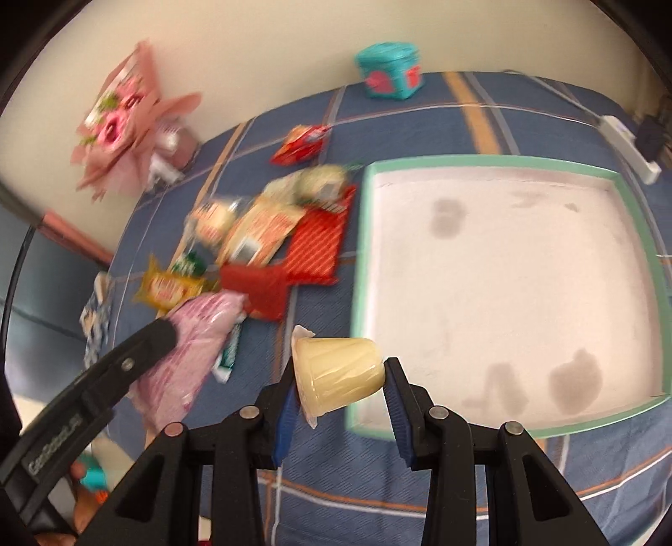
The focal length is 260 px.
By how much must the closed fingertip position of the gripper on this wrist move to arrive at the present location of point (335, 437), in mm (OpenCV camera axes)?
(-5, 70, 45)

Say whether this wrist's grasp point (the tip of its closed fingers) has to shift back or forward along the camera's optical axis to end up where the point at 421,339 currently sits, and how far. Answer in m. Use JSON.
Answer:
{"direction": "forward", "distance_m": 0.053}

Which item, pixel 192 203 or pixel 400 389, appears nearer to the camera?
pixel 400 389

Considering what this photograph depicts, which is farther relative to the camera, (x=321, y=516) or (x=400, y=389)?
(x=321, y=516)

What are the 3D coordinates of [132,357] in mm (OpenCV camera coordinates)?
(-104, 31, 95)

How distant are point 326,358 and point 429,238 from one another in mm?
154

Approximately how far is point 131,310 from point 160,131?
333 mm

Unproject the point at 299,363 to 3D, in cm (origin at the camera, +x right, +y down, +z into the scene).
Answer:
(-1.6, 2.6, 9.6)

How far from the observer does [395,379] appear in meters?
0.094

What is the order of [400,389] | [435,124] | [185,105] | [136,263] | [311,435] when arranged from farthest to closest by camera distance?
[136,263] → [185,105] → [435,124] → [311,435] → [400,389]

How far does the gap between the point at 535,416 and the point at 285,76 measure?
24.03 inches

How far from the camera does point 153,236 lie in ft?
1.325

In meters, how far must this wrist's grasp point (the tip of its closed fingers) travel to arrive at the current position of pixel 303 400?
0.040

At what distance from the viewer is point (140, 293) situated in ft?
0.757

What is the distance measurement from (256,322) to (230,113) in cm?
50.3

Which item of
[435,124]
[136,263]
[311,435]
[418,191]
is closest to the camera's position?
[311,435]

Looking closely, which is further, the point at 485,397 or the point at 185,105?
the point at 185,105

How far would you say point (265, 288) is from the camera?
205 millimetres

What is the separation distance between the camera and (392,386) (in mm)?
94

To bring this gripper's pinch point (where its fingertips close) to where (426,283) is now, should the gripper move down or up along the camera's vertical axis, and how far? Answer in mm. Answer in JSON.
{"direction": "up", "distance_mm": 46}

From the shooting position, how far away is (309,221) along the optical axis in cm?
24.8

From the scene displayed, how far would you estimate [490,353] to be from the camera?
159 millimetres

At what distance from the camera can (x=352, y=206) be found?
0.813 ft

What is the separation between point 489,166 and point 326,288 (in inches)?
7.63

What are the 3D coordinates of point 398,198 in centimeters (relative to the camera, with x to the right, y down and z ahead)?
(5.6, -9.4, 23.2)

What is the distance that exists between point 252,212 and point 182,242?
191 millimetres

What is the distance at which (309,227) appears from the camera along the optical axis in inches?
9.68
